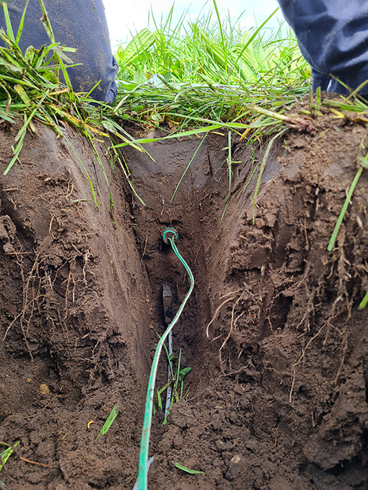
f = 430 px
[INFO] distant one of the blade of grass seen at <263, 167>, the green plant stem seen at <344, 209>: The blade of grass.
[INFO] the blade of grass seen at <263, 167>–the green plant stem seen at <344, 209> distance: 93 millimetres.
